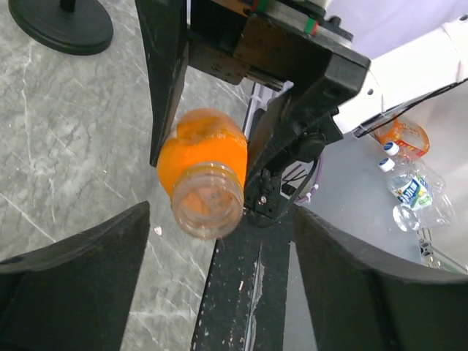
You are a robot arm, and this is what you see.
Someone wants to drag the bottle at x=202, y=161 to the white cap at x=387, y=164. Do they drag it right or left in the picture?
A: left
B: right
B
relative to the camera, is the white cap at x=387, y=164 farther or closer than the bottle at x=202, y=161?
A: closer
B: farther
B
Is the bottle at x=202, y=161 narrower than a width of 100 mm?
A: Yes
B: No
A
